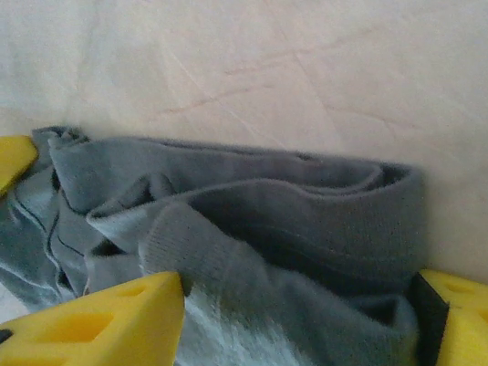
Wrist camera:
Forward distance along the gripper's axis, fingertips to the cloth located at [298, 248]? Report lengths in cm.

0.6 cm.

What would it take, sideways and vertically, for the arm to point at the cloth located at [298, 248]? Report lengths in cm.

Right by 0.1 cm, up by 0.8 cm.

